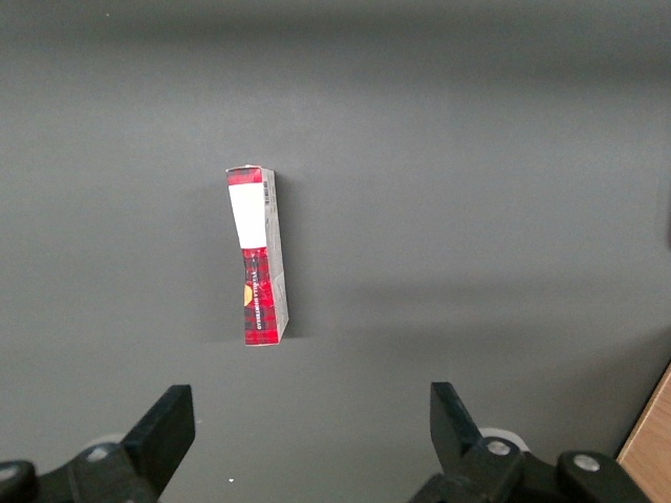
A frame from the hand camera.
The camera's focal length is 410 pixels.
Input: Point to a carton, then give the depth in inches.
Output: [258, 258], 18 inches
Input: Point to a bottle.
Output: I don't see a bottle.
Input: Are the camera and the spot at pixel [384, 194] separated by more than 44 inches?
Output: no
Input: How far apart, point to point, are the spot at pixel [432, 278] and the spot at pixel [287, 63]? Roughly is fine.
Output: The segment joining the spot at pixel [432, 278] and the spot at pixel [287, 63] has a length of 13 inches.
